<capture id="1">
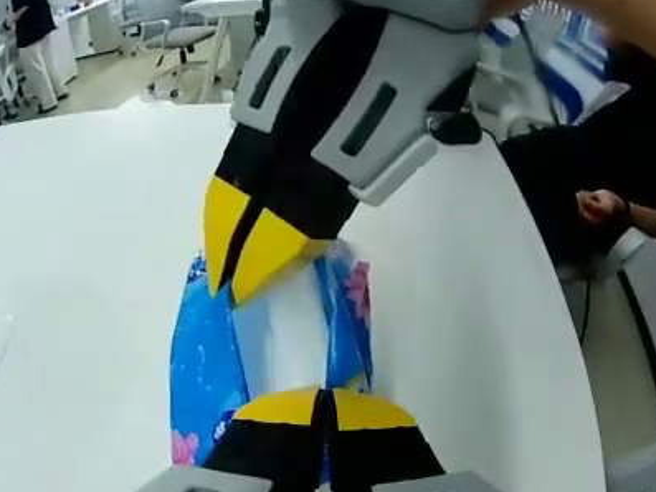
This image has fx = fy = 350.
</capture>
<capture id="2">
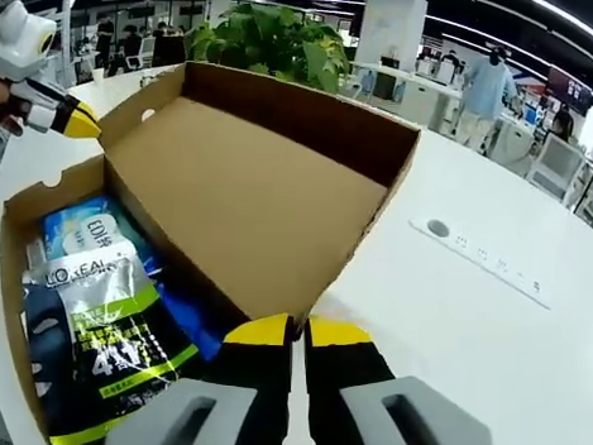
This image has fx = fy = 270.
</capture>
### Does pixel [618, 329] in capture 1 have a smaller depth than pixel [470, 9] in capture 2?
yep

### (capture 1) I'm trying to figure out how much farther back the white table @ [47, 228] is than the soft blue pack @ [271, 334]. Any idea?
20.3 cm

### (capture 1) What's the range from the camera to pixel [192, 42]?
202.2 cm

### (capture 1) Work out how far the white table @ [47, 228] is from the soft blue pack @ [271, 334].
39.0 cm

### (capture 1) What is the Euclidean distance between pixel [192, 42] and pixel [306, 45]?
253.6 cm

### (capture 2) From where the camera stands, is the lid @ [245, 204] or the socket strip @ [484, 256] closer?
the lid

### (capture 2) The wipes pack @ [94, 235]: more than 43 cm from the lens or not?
nope

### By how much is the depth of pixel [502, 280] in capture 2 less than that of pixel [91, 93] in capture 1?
200.6 cm

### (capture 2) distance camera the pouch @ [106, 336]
13.1 cm

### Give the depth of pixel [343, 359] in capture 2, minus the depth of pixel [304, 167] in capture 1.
-3.5 cm

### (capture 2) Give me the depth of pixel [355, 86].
400.9 cm

